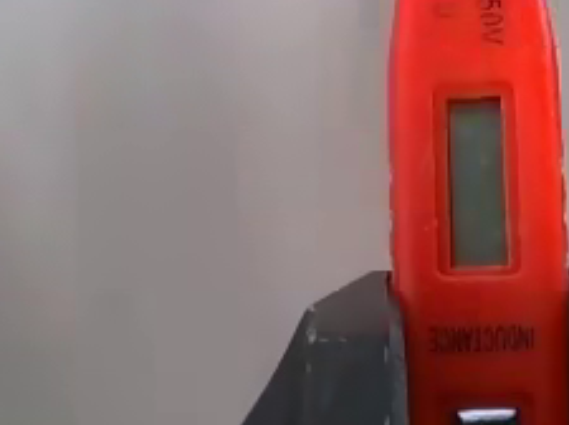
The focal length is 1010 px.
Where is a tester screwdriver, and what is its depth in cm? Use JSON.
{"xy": [464, 188], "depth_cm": 8.9}
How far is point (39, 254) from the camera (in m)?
0.11
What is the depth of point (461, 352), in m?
0.09
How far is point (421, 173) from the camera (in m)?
0.09
